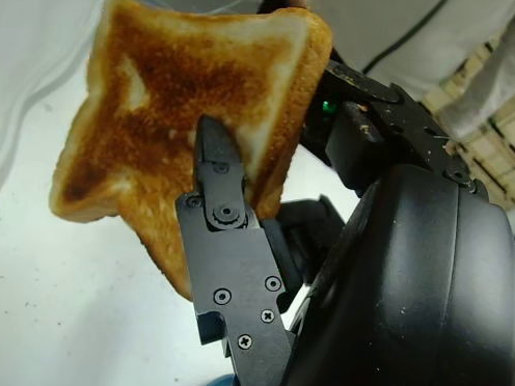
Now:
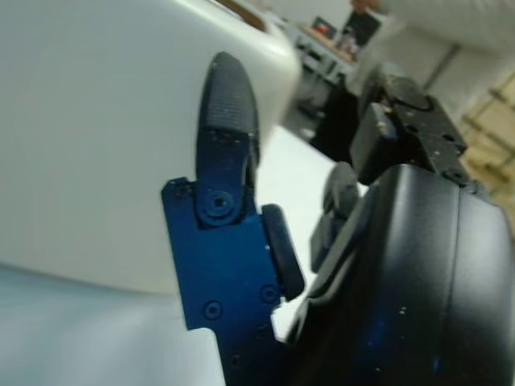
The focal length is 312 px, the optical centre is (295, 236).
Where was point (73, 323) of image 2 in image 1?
out of view
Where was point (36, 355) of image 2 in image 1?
out of view
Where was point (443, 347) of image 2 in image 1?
on the gripper
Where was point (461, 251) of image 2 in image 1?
on the gripper
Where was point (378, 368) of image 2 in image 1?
on the gripper
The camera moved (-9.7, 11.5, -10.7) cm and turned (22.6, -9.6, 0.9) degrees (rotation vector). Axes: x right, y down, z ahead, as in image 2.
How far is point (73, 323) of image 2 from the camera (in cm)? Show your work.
Same point in image 1: out of view, so can't triangulate
Depth by eye ≈ 18.3 cm
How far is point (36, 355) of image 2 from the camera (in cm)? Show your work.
Same point in image 1: out of view, so can't triangulate
Depth by eye ≈ 16.3 cm
